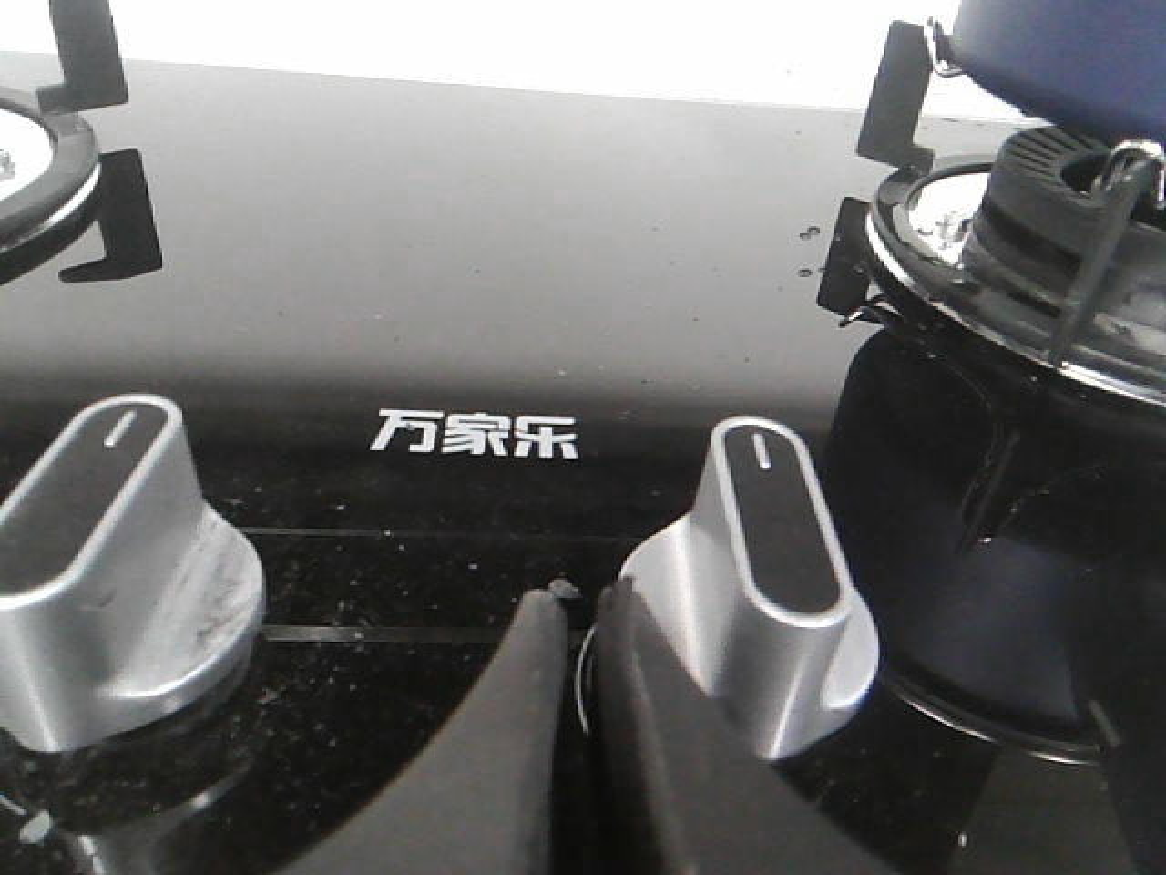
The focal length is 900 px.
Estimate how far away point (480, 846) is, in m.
0.062
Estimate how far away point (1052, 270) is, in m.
0.269
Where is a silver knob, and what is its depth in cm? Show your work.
Pixel: (132, 591)
Opposite edges: (132, 396), (132, 728)
Size in pixels = 728 - 396 = 332 px
Real size: about 4.9 cm
Depth = focal length * real size / size in pixels = 900 * 4.9 / 332 = 13.3 cm
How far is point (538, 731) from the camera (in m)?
0.079
